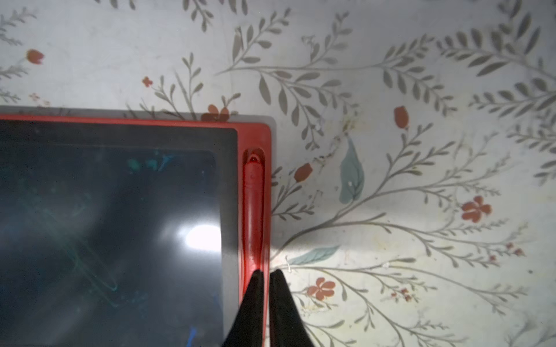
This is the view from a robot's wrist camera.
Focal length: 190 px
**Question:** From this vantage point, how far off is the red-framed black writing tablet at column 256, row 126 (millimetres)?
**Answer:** 89 millimetres

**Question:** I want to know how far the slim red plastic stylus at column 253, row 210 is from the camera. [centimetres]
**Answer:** 9.6 centimetres

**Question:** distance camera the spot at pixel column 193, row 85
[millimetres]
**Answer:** 86 millimetres

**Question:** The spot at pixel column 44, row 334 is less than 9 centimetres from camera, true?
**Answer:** nope

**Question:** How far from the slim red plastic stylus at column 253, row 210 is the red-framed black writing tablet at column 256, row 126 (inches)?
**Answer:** 1.5 inches

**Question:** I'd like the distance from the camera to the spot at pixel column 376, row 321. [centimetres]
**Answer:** 12.0 centimetres

